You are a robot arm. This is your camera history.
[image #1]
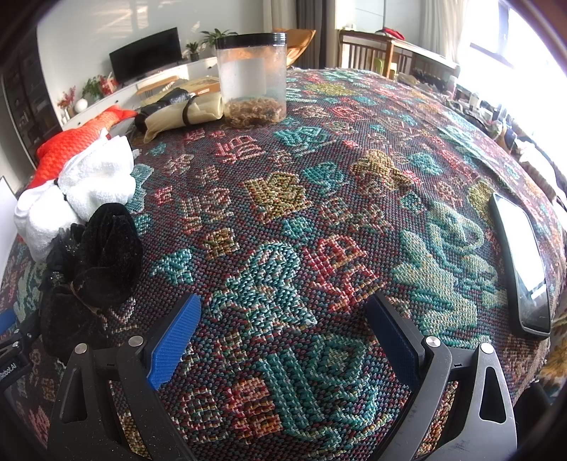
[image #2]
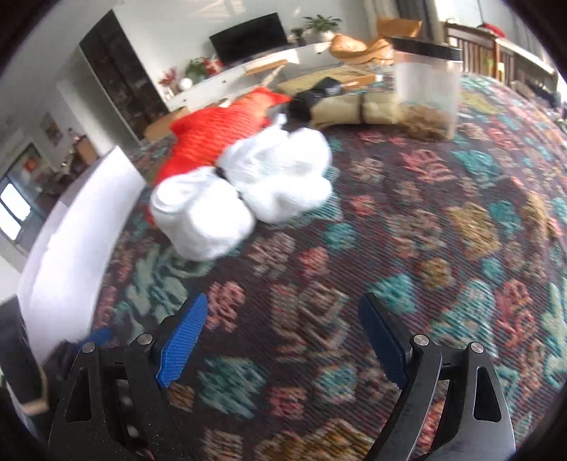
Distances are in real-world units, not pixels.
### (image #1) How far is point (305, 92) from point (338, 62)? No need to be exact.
Around 220 centimeters.

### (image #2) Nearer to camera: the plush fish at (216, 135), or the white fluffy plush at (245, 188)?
The white fluffy plush is closer to the camera.

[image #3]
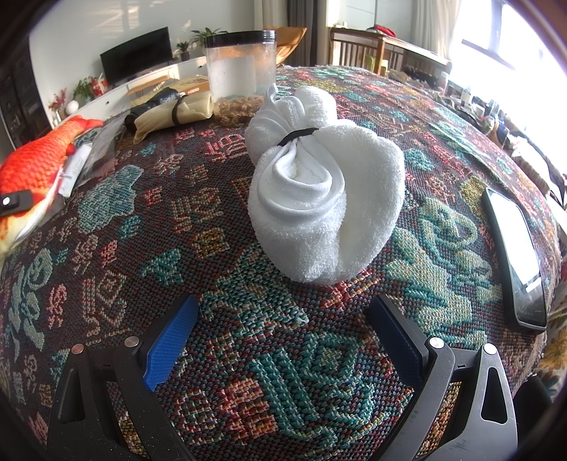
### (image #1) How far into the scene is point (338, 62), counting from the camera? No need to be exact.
175 centimeters or so.

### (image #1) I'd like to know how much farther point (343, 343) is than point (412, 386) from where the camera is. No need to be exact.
Around 5 centimeters deeper.

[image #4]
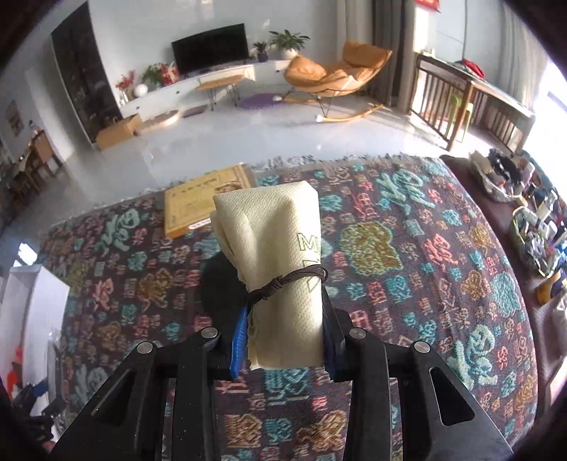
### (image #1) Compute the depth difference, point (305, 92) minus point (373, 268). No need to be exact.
Approximately 21 centimeters.

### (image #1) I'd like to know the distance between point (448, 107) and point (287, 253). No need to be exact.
78 centimeters

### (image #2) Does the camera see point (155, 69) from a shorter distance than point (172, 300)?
no

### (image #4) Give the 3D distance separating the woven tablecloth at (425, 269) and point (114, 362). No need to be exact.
Roughly 53 centimeters.

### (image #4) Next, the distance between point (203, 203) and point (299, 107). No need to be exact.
Looks like 187 centimeters.

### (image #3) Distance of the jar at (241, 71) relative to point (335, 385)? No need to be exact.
Around 28 centimeters, point to point.

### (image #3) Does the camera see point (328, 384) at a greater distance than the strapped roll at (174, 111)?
no

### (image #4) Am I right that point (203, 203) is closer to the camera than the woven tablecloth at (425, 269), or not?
no

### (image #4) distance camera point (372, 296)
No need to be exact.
Its depth is about 28 centimeters.

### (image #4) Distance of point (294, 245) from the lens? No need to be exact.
About 11 centimeters from the camera.

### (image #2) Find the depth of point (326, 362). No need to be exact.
11 centimeters.

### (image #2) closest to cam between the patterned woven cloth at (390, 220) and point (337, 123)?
The patterned woven cloth at (390, 220) is nearer the lens.

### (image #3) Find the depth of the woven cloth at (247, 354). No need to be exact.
The woven cloth at (247, 354) sits about 10 centimeters away.

